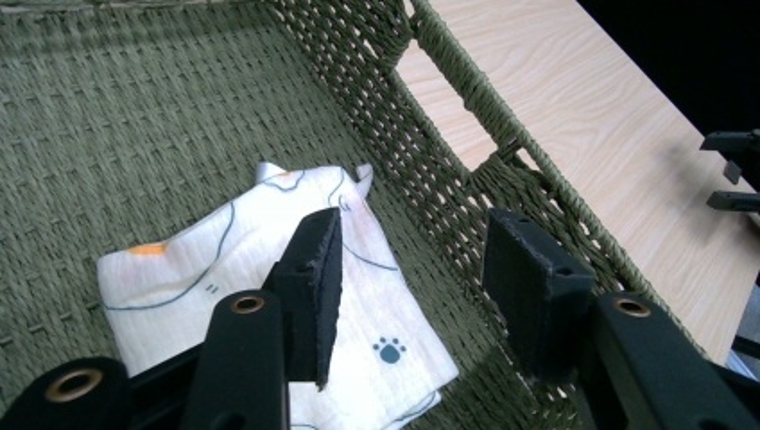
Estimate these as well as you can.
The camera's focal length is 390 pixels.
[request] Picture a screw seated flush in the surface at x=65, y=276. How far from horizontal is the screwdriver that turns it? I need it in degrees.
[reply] 89
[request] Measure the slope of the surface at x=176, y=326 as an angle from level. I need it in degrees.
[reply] 7
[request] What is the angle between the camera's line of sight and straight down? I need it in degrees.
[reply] 35
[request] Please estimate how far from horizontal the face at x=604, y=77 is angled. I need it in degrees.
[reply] 0
